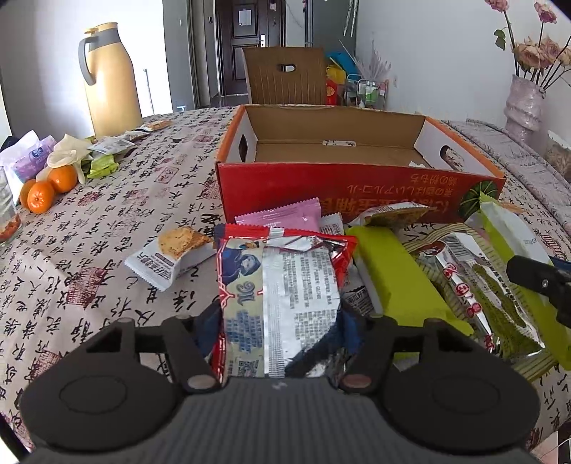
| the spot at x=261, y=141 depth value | 16.8 inches |
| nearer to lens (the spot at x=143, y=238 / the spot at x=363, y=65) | The spot at x=143, y=238 |
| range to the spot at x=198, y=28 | 112.2 inches |
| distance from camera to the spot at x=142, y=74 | 82.5 inches |
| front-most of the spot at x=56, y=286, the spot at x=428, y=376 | The spot at x=428, y=376 |
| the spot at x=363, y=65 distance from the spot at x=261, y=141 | 99.7 inches |
